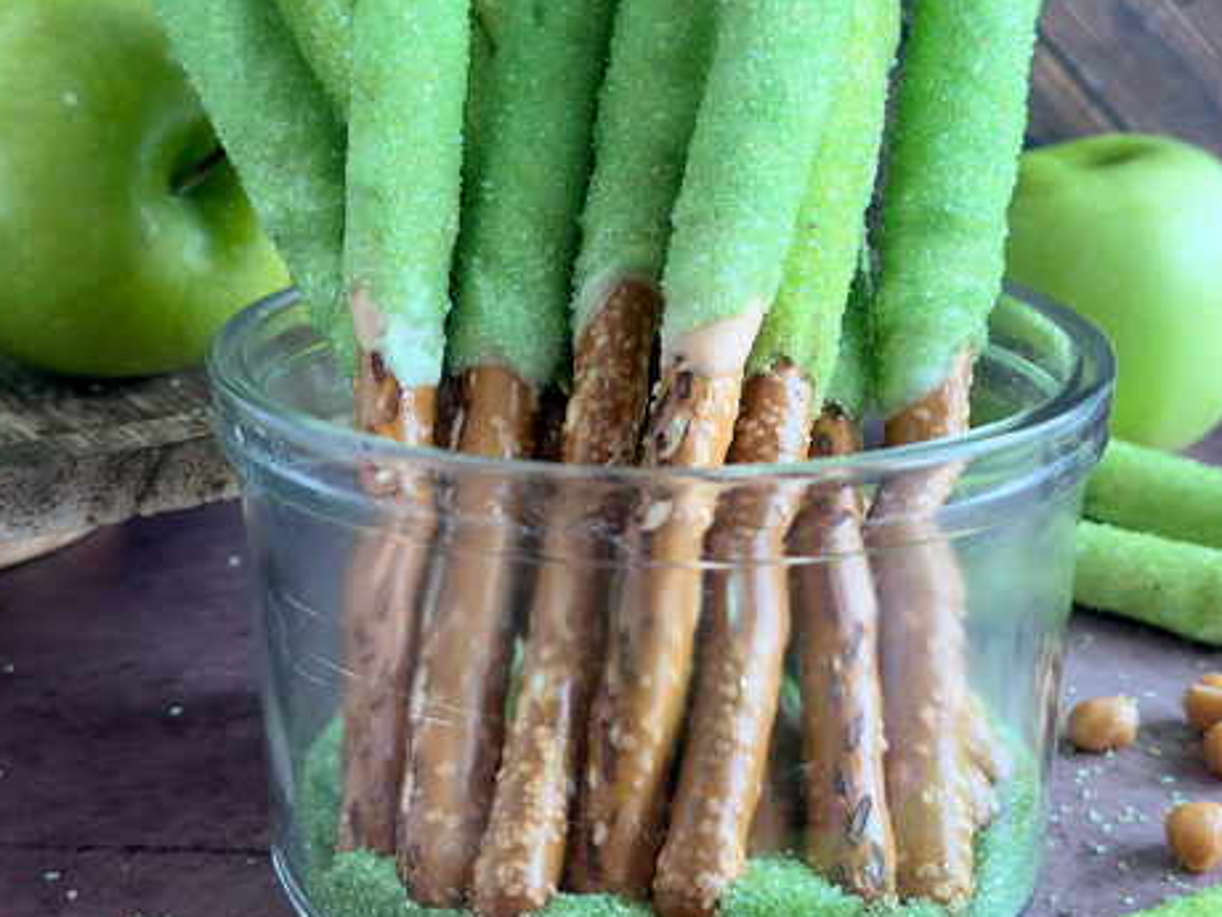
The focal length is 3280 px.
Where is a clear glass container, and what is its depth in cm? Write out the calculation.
Location: (742, 607)
Edge pixels: (269, 705), (1053, 689)
Apparent size = √((1053 - 269)² + (705 - 689)²) = 784 px
Actual size ≈ 10.2 cm
Depth = focal length × actual size / apparent size = 3280 × 10.2 / 784 = 42.7 cm
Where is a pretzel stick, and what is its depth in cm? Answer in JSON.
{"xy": [519, 291], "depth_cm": 43.8}
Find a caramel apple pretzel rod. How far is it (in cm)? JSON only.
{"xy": [747, 198], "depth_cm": 41.2}
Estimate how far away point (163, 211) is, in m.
0.539
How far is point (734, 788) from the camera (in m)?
0.419
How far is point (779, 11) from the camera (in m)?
0.412
